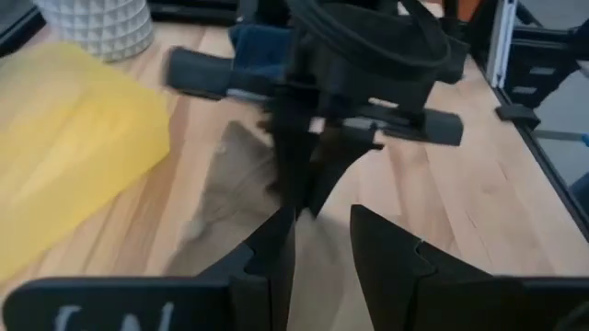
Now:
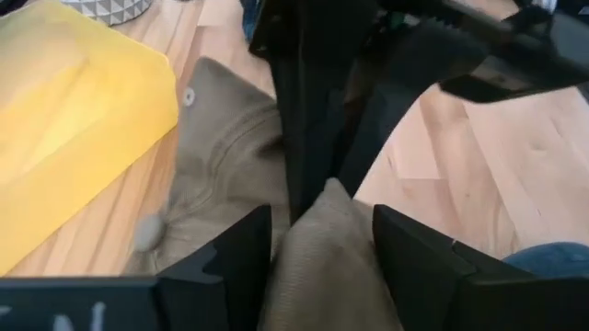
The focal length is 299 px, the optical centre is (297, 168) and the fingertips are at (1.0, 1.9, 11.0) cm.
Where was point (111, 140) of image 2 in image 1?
[108, 168]
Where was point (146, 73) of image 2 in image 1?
[143, 109]
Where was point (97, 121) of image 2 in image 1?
[96, 153]
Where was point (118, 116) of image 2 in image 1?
[116, 148]
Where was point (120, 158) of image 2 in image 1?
[114, 183]
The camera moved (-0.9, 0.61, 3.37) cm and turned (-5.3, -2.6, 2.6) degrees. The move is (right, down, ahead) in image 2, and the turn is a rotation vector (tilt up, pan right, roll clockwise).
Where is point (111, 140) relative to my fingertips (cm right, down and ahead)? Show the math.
Same point in image 1: (108, 168)
Lens distortion: small, but the shift is too small to rely on once the turn is undone
Depth ≈ 24.6 cm
Right of the camera = (x - centre x) × depth / focal length = (111 - 297) × 24.6 / 299 = -15.3 cm
Down from the camera = (y - centre y) × depth / focal length = (140 - 168) × 24.6 / 299 = -2.3 cm
Offset = (right, down, depth) - fingertips = (-15.3, -2.3, 24.6) - (1.0, 1.9, 11.0) = (-16.3, -4.2, 13.6) cm
Would the fingertips close on that exact spot? no
